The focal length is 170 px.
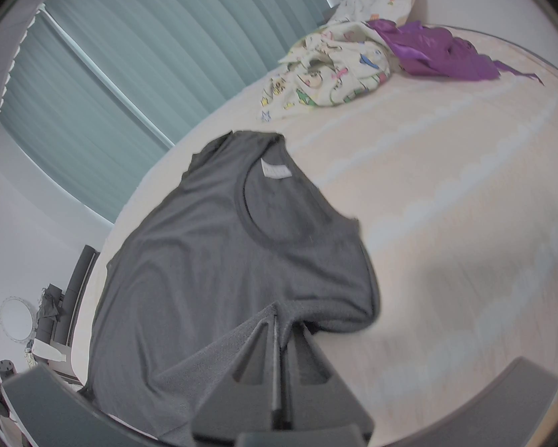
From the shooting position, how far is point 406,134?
0.13 metres

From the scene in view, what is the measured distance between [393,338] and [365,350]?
0.052 feet

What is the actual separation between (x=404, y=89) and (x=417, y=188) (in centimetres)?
18.8

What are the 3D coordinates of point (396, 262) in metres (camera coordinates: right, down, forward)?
(0.068, 0.023, 0.088)

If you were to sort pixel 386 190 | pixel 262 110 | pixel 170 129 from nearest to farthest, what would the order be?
pixel 386 190, pixel 262 110, pixel 170 129

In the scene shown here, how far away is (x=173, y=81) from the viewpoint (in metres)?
1.01

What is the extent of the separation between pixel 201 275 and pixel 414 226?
0.604 feet

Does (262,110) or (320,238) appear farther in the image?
(262,110)

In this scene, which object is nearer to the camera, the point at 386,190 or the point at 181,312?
the point at 386,190

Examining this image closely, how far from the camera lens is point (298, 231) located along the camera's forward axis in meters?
0.13

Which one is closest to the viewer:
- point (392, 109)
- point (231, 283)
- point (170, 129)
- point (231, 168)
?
point (231, 283)

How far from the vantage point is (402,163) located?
11.9cm

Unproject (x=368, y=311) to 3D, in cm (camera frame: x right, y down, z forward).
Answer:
(4.8, 4.7, 8.1)

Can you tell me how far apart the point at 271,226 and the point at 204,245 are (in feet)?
0.29

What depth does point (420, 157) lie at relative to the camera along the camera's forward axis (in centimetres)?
11.3

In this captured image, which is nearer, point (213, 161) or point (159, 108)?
point (213, 161)

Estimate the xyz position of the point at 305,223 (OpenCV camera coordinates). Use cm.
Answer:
(2.0, 0.0, 13.4)

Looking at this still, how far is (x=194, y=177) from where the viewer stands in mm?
315

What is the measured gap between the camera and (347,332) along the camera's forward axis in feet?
0.27

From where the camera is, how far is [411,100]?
152 mm

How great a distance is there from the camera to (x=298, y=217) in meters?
0.14

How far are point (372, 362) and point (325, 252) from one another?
0.07 meters

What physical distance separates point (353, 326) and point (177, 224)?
0.27m
